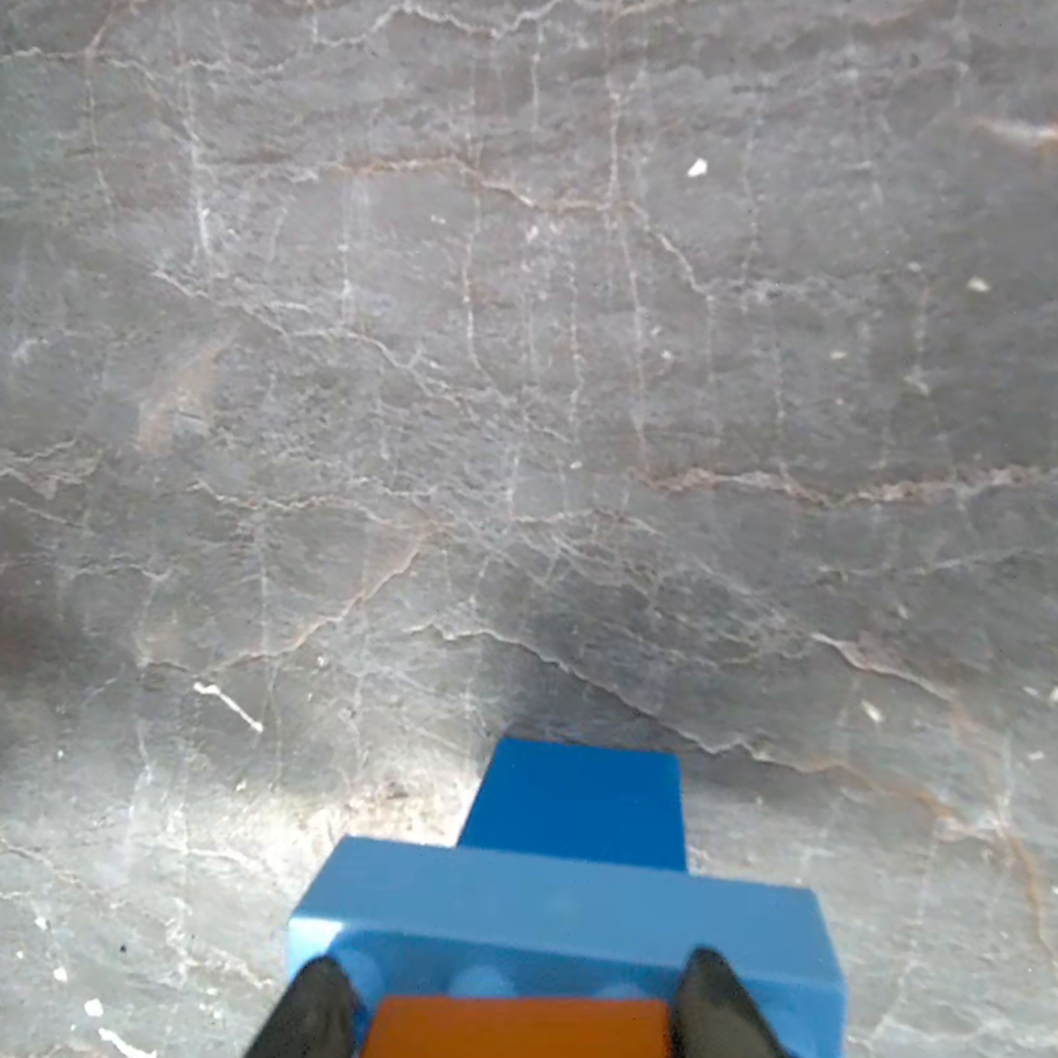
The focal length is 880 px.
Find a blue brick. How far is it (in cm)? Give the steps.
Position in the image: (594, 805)
Endpoints: (479, 789), (682, 814)
Span in pixels = sqrt((682 - 479)^2 + (814 - 789)^2) = 205 px
True span: about 3.2 cm
Depth = focal length * true span / span in pixels = 880 * 3.2 / 205 = 13.7 cm
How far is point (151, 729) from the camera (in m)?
0.171
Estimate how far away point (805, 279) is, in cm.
14.1
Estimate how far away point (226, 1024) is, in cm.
17.5
